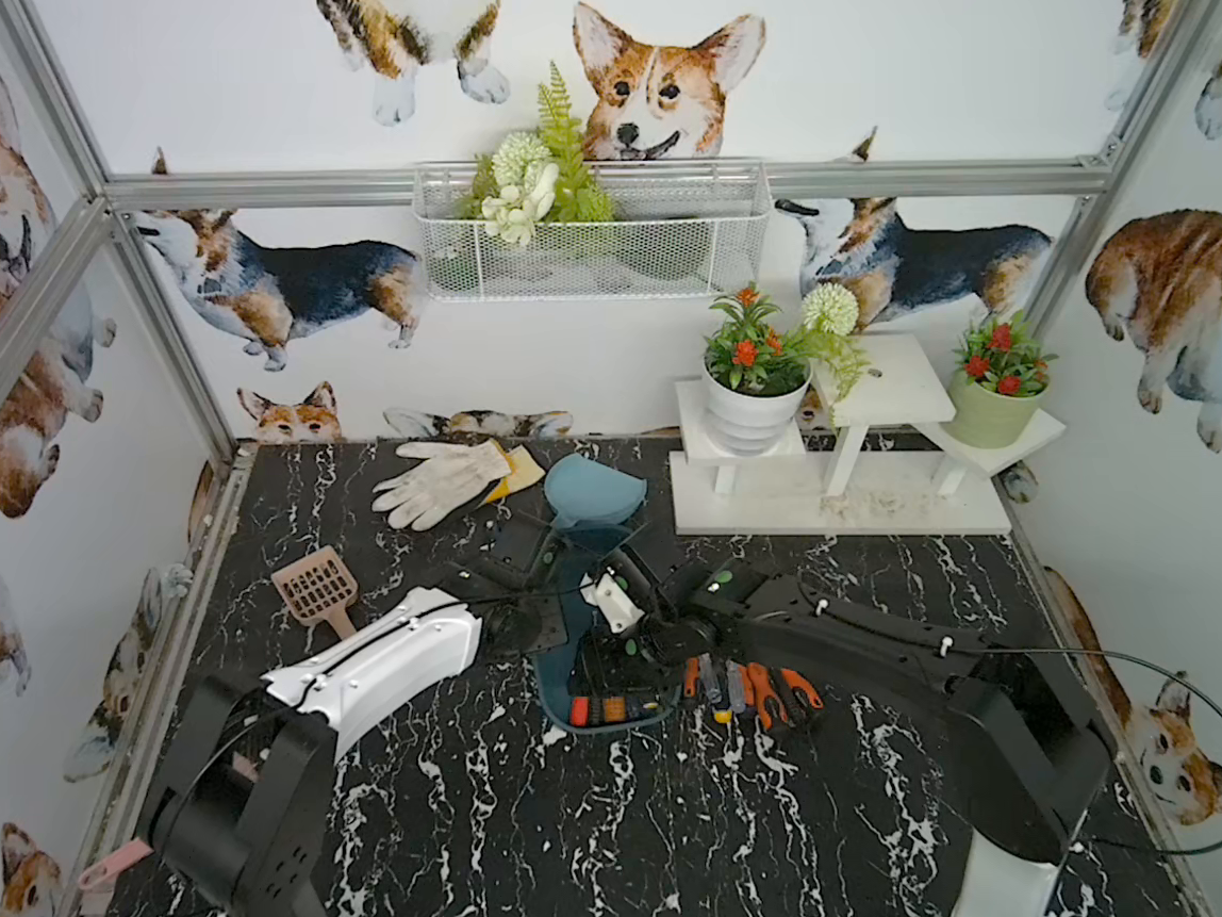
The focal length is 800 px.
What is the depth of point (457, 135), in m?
0.88
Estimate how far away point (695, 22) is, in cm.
84.3
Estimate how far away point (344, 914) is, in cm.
80.9
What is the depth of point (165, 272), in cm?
103.7
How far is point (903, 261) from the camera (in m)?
1.07
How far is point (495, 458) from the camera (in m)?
1.19
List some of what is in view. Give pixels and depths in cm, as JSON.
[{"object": "brown slotted scoop", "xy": [320, 586], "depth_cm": 107.2}, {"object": "white work glove", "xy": [445, 477], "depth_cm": 117.0}, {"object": "green white artificial plant", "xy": [525, 180], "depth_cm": 81.1}, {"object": "green potted red flowers", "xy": [1004, 372], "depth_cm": 93.3}, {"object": "white stepped stand", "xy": [875, 448], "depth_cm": 123.9}, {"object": "blue plastic dustpan scoop", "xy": [579, 491], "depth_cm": 117.8}]
